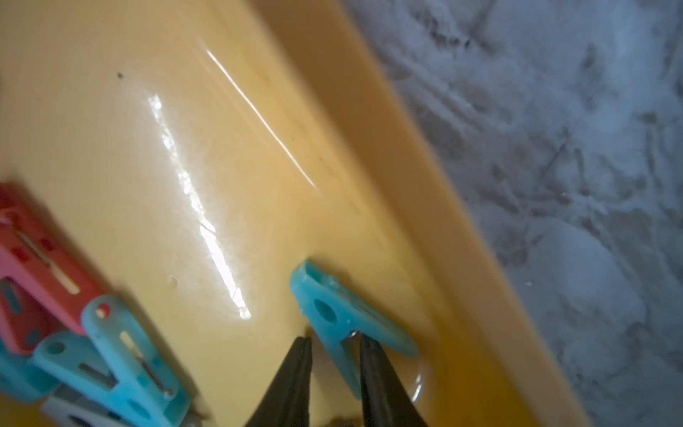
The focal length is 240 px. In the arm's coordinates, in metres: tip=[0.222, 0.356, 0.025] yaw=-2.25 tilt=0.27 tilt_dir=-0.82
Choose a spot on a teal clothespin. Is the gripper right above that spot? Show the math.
Teal clothespin: pixel (340, 317)
Going straight down, the gripper lands at: (338, 349)
Offset right in the image: about 0.001 m
Offset up in the image: about 0.016 m
Image right, in the arm's axes = (cos(yaw), sin(yaw)) = (cos(-2.25), sin(-2.25)) = (-0.628, -0.778)
Image up, in the arm's axes = (-sin(yaw), cos(yaw)) = (0.778, -0.628)
Move = offset right * image right + offset up * image up = 0.001 * (-0.628, -0.778) + 0.016 * (0.778, -0.628) = (0.012, -0.011) m
Target = tip + move = (0.222, 0.356) + (0.012, -0.011) = (0.234, 0.345) m
Length of the move = sqrt(0.012^2 + (-0.011)^2) = 0.016 m
Lined up (within 0.02 m)? 0.016 < 0.02, so yes
